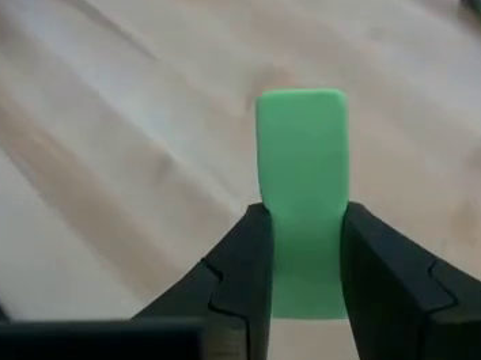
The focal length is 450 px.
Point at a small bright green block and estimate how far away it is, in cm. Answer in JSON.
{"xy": [302, 124], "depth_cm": 9.9}
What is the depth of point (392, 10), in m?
0.284
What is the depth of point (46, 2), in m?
0.360
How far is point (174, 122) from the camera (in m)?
0.295
